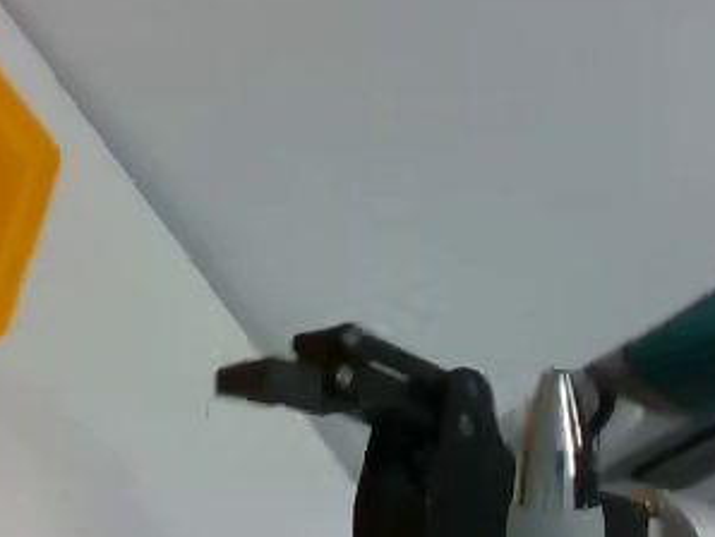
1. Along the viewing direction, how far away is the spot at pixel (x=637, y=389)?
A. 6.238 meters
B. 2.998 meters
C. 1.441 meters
C.
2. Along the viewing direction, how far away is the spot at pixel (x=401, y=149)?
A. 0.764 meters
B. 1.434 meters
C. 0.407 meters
A.
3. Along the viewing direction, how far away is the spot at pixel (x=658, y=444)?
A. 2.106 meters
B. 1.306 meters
A.
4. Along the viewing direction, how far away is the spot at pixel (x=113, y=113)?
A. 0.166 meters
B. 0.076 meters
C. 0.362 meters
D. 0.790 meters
D.
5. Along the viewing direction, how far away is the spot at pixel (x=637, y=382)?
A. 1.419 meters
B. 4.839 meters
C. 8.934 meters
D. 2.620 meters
A.
